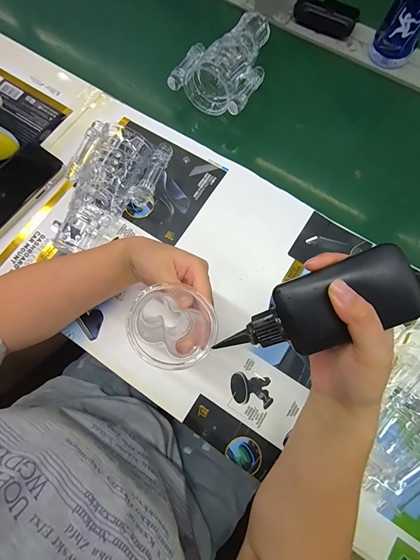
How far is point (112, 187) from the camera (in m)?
0.36
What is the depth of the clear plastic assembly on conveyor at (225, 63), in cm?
45.7
